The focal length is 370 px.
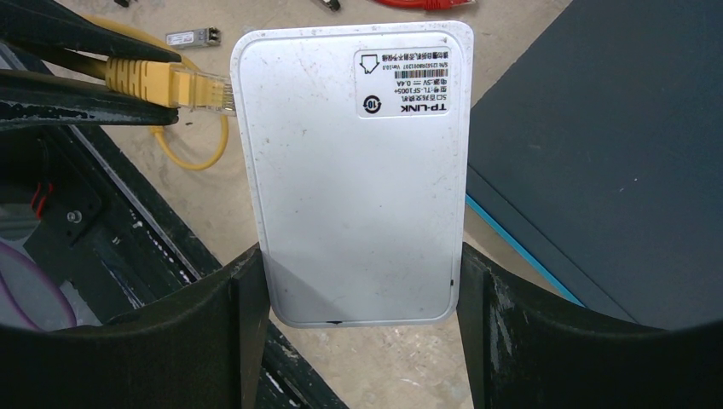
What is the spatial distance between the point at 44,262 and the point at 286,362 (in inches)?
11.60

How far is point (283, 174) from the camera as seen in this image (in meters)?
0.12

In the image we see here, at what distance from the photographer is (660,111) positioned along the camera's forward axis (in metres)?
0.24

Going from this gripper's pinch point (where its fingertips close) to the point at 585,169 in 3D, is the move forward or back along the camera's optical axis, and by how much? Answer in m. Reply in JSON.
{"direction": "forward", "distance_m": 0.100}

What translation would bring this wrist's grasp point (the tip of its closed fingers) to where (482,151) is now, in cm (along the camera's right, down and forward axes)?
(8.3, -6.8, 11.5)

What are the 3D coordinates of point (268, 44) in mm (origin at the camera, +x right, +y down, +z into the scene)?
(-28, -46, 103)

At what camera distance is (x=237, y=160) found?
0.35m

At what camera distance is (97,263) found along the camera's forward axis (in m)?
0.39

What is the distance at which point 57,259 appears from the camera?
15.60 inches

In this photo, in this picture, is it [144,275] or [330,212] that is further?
[144,275]

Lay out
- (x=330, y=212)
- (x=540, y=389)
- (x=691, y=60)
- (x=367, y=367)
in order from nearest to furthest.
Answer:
(x=540, y=389), (x=330, y=212), (x=691, y=60), (x=367, y=367)

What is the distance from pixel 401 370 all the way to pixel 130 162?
0.34 metres

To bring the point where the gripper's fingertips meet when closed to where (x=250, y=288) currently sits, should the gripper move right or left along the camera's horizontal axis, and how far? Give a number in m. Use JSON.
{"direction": "left", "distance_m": 0.034}

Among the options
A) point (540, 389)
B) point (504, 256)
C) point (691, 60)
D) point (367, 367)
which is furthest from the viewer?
point (367, 367)

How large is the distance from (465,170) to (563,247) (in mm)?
176

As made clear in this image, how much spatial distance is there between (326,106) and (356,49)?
0.058 feet

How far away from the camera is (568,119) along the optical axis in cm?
25.0

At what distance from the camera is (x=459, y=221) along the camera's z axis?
0.404 feet

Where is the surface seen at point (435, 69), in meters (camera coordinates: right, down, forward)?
(0.019, -0.040, 0.105)

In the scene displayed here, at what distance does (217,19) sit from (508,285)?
0.38 metres

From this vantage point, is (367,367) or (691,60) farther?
(367,367)

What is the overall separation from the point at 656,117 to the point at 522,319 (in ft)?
0.77

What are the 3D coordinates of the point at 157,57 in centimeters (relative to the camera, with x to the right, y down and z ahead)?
(-6.7, -4.8, 11.6)

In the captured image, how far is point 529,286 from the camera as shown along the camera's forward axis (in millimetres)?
97

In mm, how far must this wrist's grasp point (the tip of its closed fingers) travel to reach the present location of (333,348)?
218

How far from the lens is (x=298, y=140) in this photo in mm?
113

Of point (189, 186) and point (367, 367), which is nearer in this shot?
point (367, 367)
